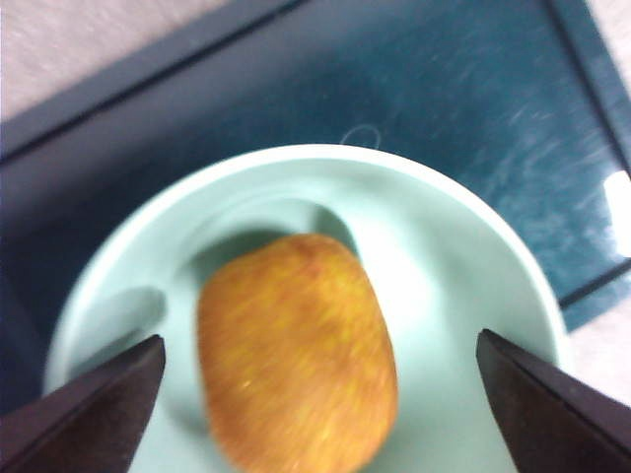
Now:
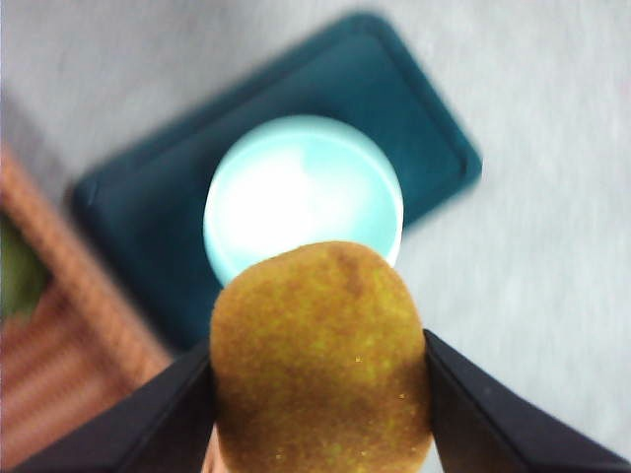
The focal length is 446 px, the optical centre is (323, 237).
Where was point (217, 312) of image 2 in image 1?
moved
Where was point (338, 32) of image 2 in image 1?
out of view
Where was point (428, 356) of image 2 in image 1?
on the gripper
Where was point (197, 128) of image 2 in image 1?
[95, 126]
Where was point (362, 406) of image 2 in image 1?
moved
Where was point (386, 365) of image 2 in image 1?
moved
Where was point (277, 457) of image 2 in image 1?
moved
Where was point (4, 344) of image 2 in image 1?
out of view
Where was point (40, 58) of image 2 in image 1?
out of view
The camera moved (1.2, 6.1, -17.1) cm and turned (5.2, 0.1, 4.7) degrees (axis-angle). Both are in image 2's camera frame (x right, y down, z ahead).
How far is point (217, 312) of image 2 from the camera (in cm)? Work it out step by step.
Same point in image 1: it moved, so can't triangulate
Estimated depth ~ 10.6 cm
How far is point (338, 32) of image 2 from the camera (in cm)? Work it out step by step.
Same point in image 1: out of view, so can't triangulate
Estimated depth ~ 33.6 cm
